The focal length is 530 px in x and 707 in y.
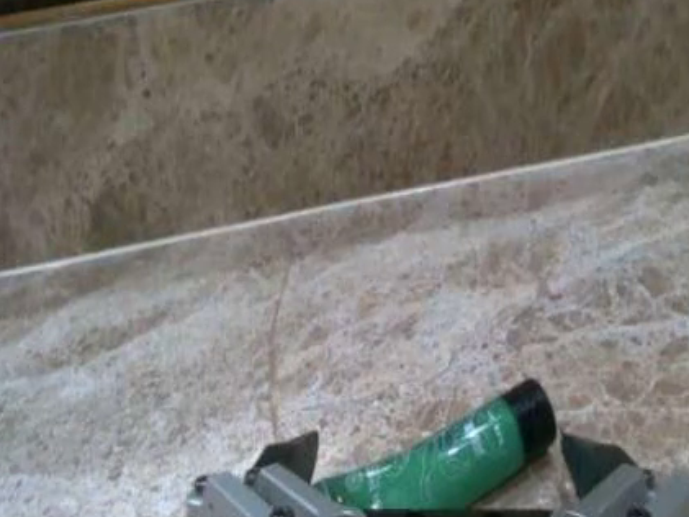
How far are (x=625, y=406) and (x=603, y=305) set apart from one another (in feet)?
0.201

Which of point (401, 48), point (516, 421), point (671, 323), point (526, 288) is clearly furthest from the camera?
point (401, 48)

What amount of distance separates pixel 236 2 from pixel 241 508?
0.921ft

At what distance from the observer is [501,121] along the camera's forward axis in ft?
1.265

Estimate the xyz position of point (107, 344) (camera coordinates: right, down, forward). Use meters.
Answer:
(-0.142, 0.039, 0.342)

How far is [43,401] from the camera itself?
1.037 feet

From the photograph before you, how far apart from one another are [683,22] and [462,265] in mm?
217

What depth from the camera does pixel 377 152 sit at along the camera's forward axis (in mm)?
394

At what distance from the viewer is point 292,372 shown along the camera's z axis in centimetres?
29.4

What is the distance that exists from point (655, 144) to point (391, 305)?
0.240 meters

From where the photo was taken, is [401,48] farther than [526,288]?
Yes

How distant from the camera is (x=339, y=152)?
0.394 meters

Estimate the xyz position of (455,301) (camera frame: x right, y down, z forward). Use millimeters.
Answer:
(66, 19, 309)

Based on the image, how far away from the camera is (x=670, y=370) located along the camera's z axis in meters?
0.243

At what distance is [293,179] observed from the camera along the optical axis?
0.400 m

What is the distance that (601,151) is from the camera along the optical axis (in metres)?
0.392

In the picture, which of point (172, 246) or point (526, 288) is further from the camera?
point (172, 246)

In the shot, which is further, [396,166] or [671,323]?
[396,166]

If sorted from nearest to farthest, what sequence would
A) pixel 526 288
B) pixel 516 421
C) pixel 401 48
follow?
pixel 516 421 < pixel 526 288 < pixel 401 48

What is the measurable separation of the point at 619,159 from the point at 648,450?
22.1cm

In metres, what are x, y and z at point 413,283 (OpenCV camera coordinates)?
(0.043, 0.012, 0.328)

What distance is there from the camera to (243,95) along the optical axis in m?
0.378

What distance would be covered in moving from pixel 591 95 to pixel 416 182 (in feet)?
0.458
